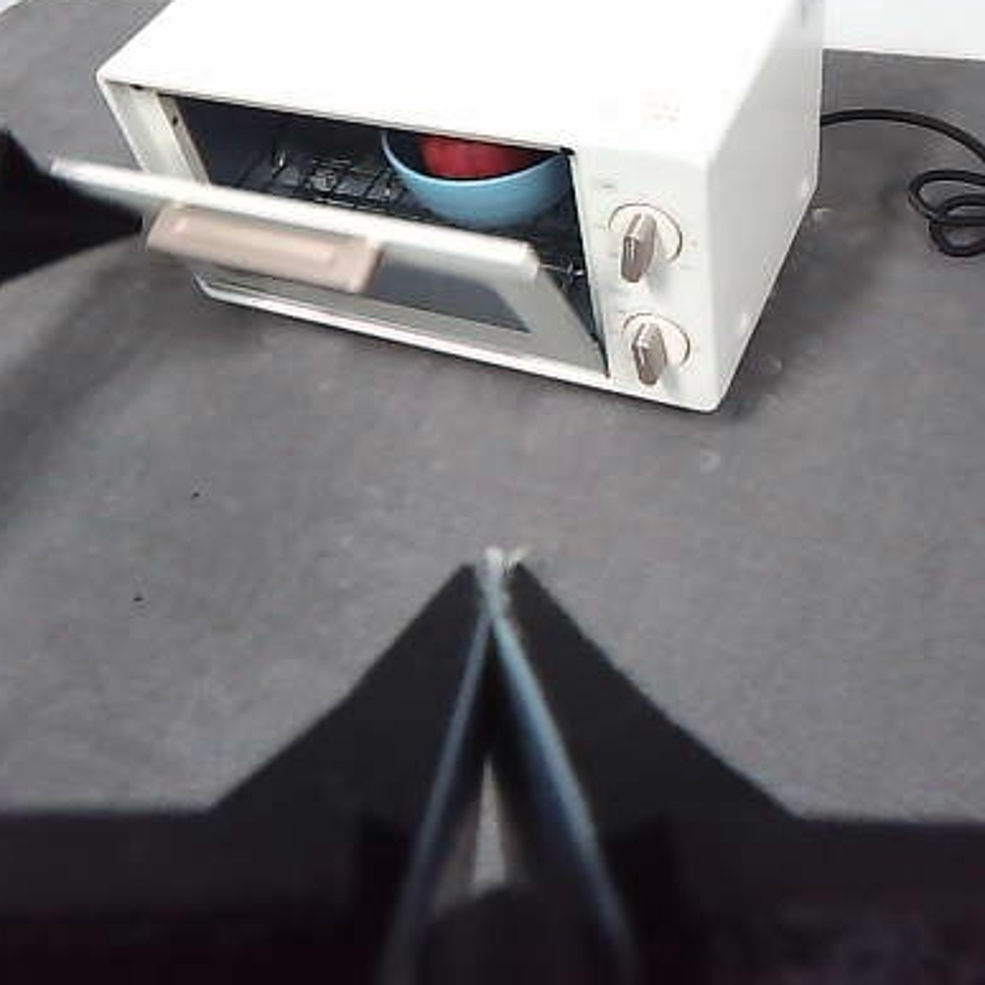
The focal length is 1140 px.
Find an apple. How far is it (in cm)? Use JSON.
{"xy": [451, 156], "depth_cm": 60.1}
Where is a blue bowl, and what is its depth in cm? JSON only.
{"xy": [502, 202], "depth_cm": 59.4}
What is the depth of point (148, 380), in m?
0.760
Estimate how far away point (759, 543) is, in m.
0.605
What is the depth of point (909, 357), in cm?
67.5
